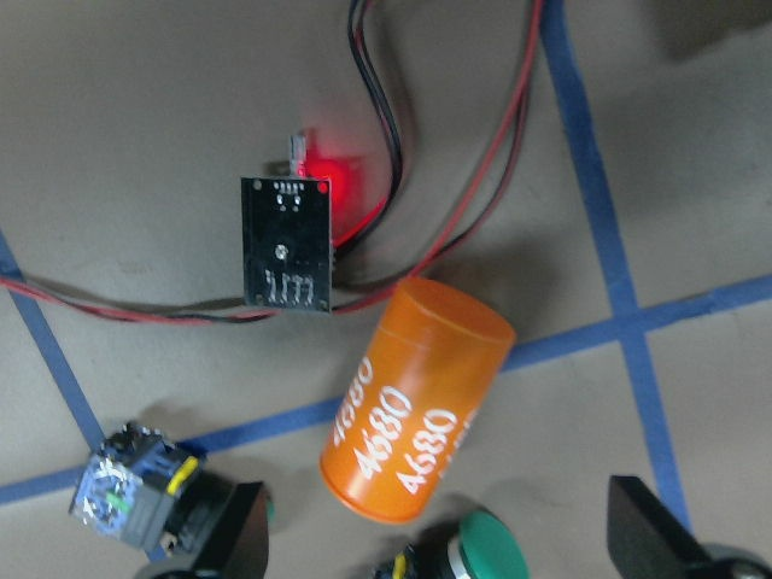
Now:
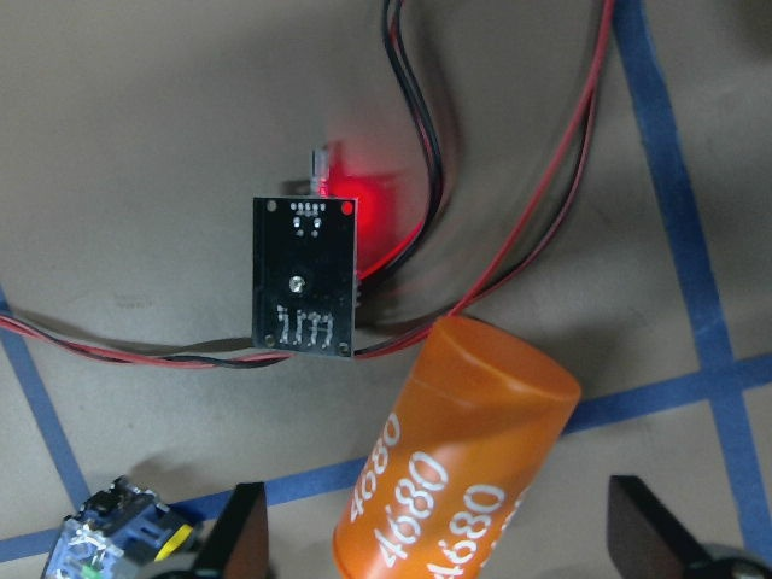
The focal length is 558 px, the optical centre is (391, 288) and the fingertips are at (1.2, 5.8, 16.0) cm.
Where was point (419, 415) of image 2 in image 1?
[387, 358]
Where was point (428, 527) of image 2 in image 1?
[397, 446]
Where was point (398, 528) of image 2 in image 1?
[373, 448]
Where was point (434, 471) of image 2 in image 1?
[400, 401]
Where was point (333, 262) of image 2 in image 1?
[312, 233]
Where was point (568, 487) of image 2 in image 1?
[509, 414]
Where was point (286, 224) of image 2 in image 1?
[270, 201]
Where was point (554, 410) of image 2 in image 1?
[494, 351]
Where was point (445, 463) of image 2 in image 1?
[408, 395]
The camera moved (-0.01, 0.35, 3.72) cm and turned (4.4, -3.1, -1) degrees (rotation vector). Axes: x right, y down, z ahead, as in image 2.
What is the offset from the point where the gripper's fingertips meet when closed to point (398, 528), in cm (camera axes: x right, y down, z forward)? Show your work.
In image 1: (373, 448)
Lens distortion: small
With the camera's turn undone = (373, 448) rotated by (-4.4, 3.1, 1) degrees = (400, 495)
Parallax in y = 495 - 528 = -33 px
Pixels from centre = 495 - 288 = 207 px
Depth = (focal length × move down - pixels from centre × move ahead) / parallax = (558 × 0.35 - 207 × 3.72) / (-33) = (195.3 - 770.04) / (-33) = -574.74 / (-33) = 17.4 cm
Right of the camera = (x - centre x) × depth / focal length = (398 - 391) × 17.4 / 558 = 0.2 cm
Down from the camera = (y - centre y) × depth / focal length = (528 - 288) × 17.4 / 558 = 7.5 cm
From the fingertips = (right, down, depth) - fingertips = (0.2, 7.5, 17.4) - (1.2, 5.8, 16.0) = (-1.0, 1.7, 1.4) cm
Is that point where the fingertips would close? maybe
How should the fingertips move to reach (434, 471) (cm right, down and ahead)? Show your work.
In image 1: (400, 401)
Lens distortion: small
With the camera's turn undone = (400, 401) rotated by (-4.4, 3.1, 1) degrees = (428, 447)
Parallax in y = 447 - 471 = -24 px
Pixels from centre = 447 - 288 = 159 px
Depth = (focal length × move down - pixels from centre × move ahead) / parallax = (558 × 0.35 - 159 × 3.72) / (-24) = (195.3 - 591.48) / (-24) = -396.18 / (-24) = 16.5 cm
Right of the camera = (x - centre x) × depth / focal length = (434 - 391) × 16.5 / 558 = 1.3 cm
Down from the camera = (y - centre y) × depth / focal length = (471 - 288) × 16.5 / 558 = 5.4 cm
From the fingertips = (right, down, depth) - fingertips = (1.3, 5.4, 16.5) - (1.2, 5.8, 16.0) = (0.1, -0.4, 0.5) cm
Is that point where the fingertips would close? yes
